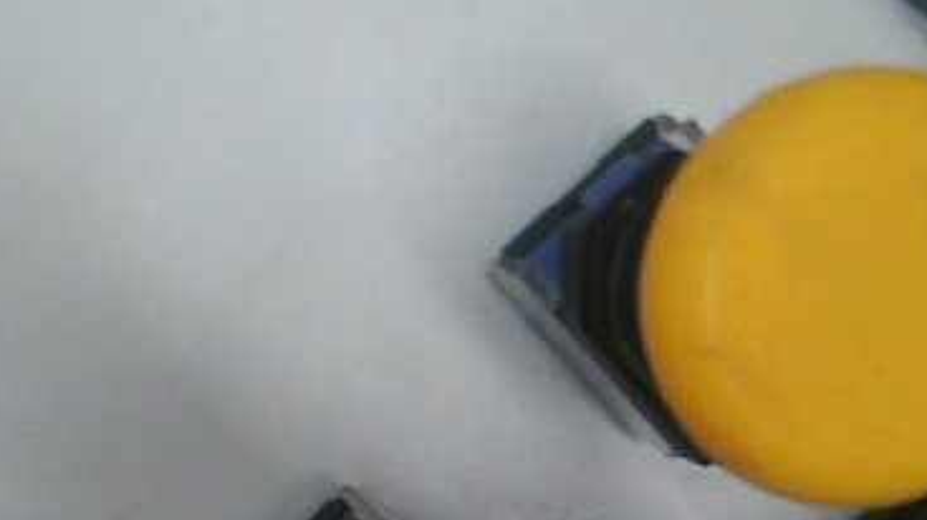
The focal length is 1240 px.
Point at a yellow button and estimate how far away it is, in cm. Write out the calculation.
Position in the image: (860, 291)
Edges: (858, 69), (858, 506)
Apparent size = 506 − 69 = 437 px
Physical size ≈ 3.7 cm
Depth = focal length × physical size / apparent size = 1240 × 3.7 / 437 = 10.5 cm
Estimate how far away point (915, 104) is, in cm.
10.5
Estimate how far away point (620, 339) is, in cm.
14.7
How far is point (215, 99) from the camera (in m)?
0.171
